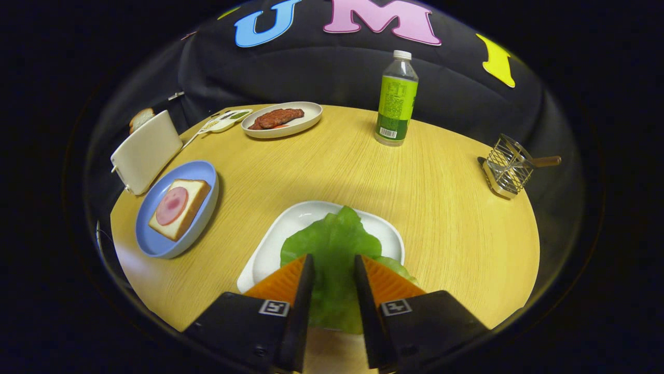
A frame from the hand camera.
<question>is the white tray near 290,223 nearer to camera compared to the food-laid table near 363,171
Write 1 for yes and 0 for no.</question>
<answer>1</answer>
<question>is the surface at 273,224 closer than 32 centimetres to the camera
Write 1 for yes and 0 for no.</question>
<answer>1</answer>
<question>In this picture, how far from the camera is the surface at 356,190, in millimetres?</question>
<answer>223 millimetres</answer>
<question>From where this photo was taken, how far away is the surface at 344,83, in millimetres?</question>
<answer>443 millimetres</answer>
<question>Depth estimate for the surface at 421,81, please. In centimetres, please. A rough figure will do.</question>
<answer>36 centimetres</answer>
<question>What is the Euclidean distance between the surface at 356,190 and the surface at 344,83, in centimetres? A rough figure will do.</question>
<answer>46 centimetres</answer>
